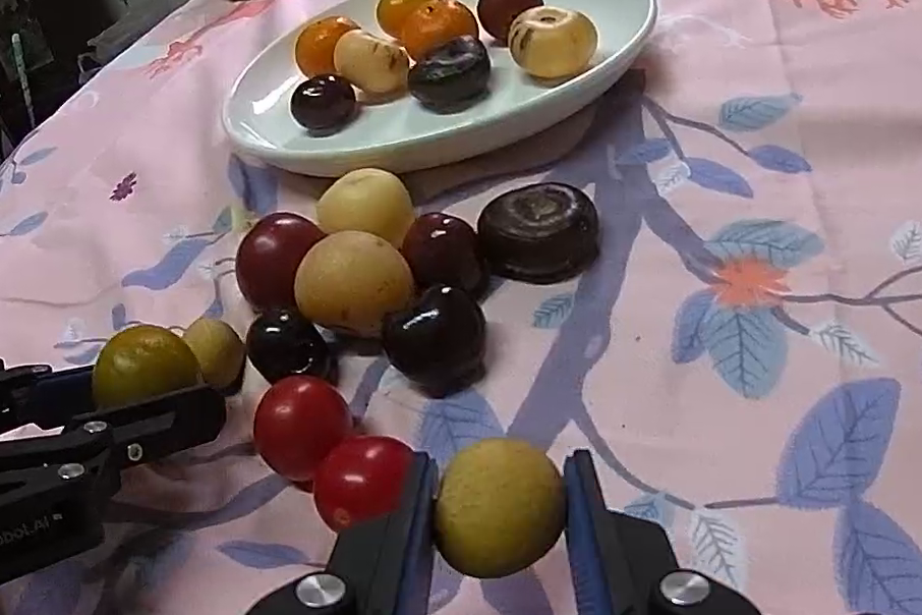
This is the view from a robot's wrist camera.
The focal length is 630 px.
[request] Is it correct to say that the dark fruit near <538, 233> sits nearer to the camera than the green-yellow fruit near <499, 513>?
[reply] No.
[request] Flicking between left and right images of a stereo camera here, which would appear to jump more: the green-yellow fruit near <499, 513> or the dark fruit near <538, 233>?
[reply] The green-yellow fruit.
